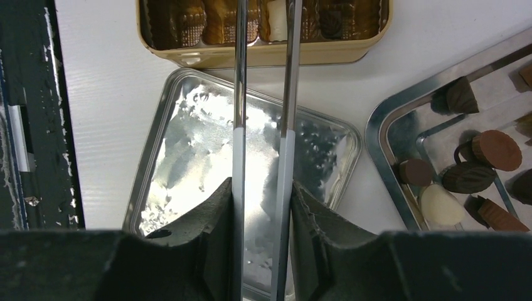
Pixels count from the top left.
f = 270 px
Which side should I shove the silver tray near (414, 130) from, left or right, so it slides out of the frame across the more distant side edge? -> Right
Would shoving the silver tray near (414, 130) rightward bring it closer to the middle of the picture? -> No
